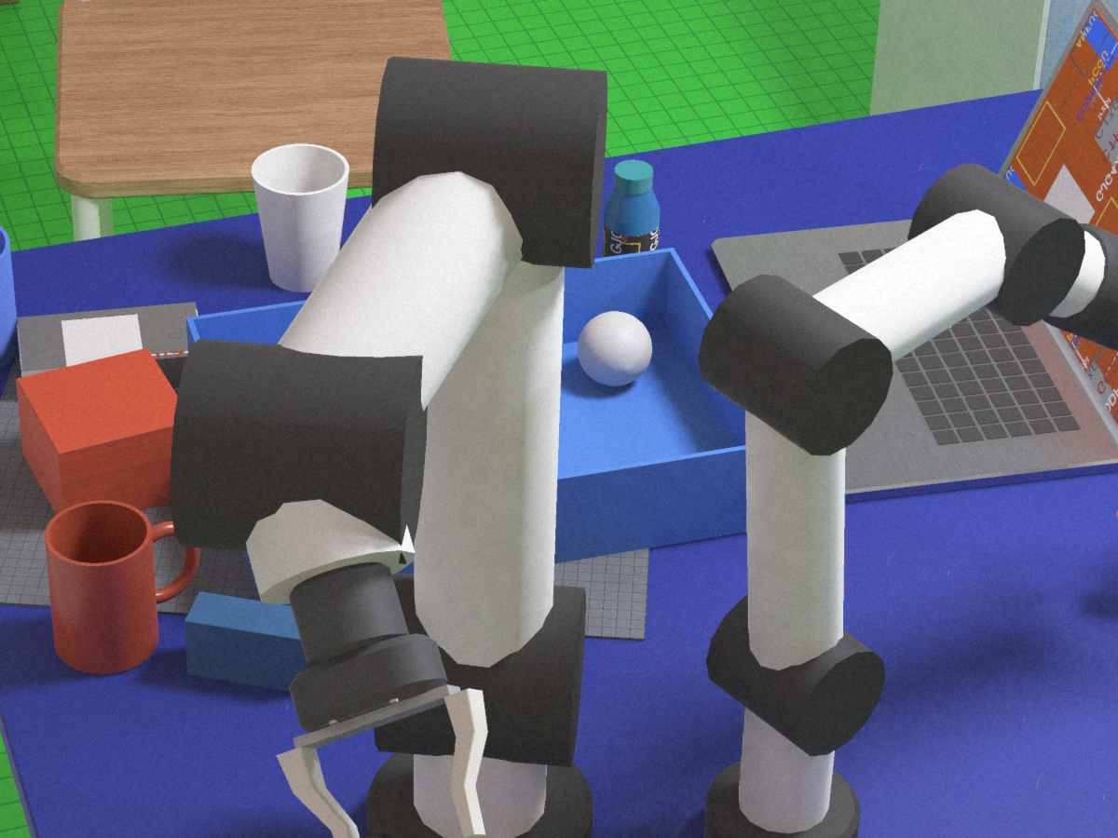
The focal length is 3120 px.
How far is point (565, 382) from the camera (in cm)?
238.0
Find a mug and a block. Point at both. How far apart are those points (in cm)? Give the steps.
Mug: pixel (107, 585), depth ≈ 205.5 cm
Block: pixel (243, 642), depth ≈ 207.6 cm
Offset in the image plane ≈ 9.6 cm
Depth offset = 207.6 − 205.5 = 2.1 cm
Total distance = √(offset in the image plane² + depth offset²) = √(9.6² + 2.1²) = 9.8 cm
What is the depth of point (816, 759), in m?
1.913
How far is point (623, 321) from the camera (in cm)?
234.9
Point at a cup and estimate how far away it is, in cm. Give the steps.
Position in the image: (300, 211)
Opposite edges: (286, 288), (303, 143)
Apparent span = √((303 − 286)² + (288 − 143)²) = 146 px
Actual span ≈ 11.6 cm
Distance = focal length × actual span ÷ apparent span = 3120 × 11.6 ÷ 146 = 247.9 cm
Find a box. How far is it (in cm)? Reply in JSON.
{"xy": [100, 431], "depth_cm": 220.4}
